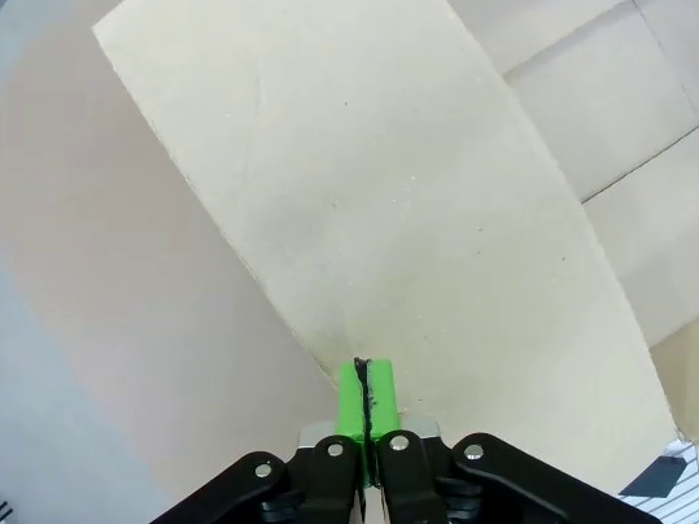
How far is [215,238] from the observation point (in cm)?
33.8

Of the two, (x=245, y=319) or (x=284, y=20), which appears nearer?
(x=284, y=20)

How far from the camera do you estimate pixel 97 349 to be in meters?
0.401

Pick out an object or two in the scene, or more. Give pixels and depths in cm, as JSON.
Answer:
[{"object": "desk", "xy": [90, 278], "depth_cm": 37.8}]

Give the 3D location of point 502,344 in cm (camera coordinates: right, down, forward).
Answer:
(6.5, 3.5, 18.9)

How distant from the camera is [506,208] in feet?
0.604

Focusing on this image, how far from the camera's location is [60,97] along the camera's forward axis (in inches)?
13.15

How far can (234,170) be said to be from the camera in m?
0.173

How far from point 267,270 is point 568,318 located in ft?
0.429

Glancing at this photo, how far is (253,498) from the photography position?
9.0 centimetres

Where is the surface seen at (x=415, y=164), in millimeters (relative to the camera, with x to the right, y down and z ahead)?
(26, -38, 179)

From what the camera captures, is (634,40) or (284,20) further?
(634,40)

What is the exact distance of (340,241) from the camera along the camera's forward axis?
180 millimetres

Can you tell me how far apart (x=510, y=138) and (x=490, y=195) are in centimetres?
2.6

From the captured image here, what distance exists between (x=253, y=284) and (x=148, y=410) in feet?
0.617

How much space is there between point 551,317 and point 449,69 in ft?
0.371

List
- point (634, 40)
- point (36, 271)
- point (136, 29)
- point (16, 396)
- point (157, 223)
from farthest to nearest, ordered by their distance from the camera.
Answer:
point (16, 396) → point (36, 271) → point (157, 223) → point (634, 40) → point (136, 29)

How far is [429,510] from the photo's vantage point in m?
0.080
